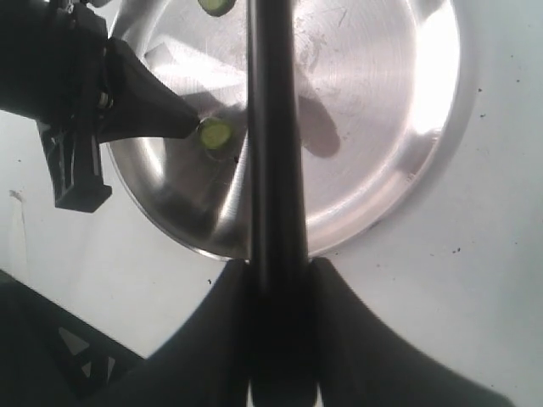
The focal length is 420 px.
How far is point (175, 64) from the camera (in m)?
0.33
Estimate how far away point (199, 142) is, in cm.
31.8
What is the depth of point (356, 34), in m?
0.28
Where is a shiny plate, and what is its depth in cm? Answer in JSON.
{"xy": [377, 61], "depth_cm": 27.5}
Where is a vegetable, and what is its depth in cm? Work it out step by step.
Position in the image: (215, 131)
Opposite edges: (199, 133), (232, 133)
Apparent size = 232 − 199 = 33 px
Real size ≈ 2.4 cm
Depth = focal length × real size ÷ apparent size = 420 × 2.4 ÷ 33 = 30.5 cm
